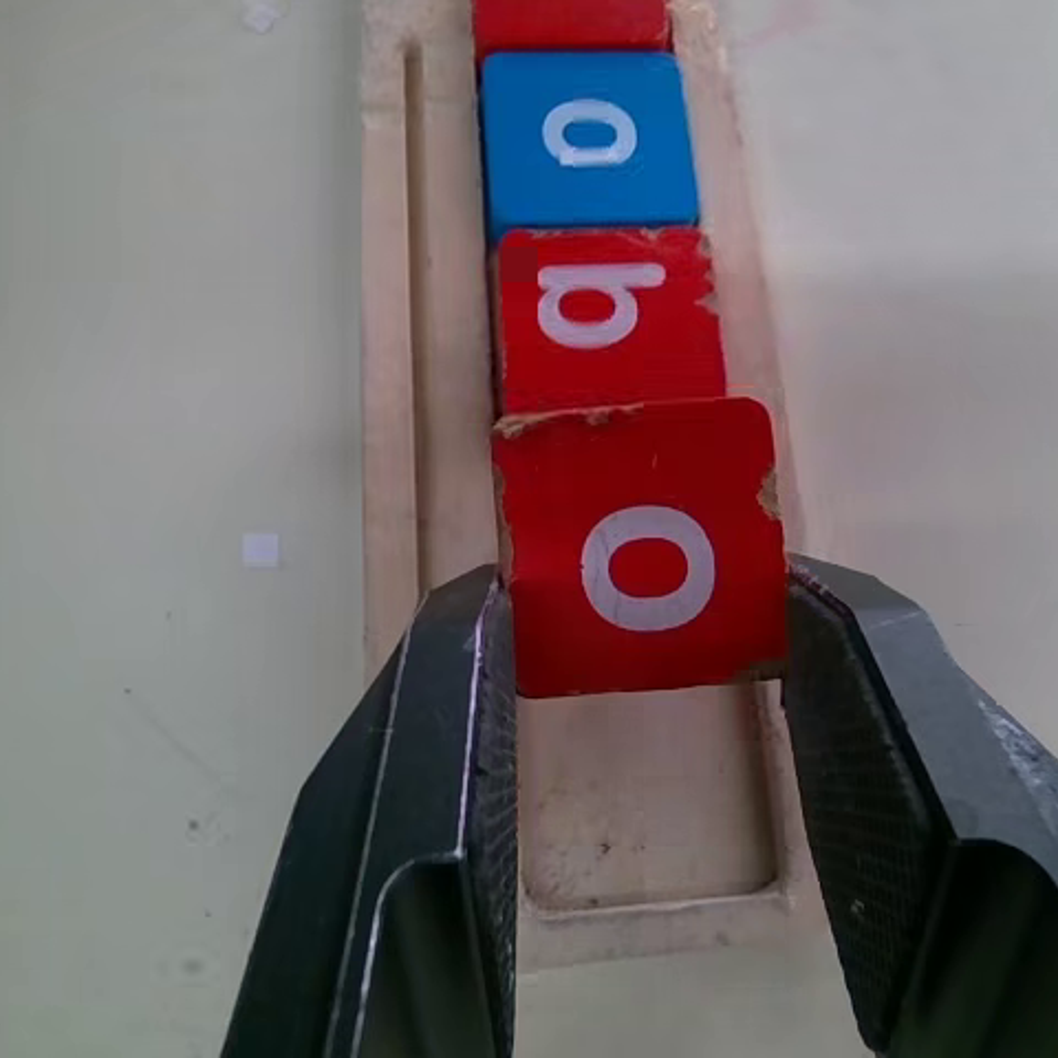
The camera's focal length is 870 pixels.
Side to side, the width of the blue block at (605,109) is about 3.2 cm.
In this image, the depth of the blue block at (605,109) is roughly 13.6 cm.
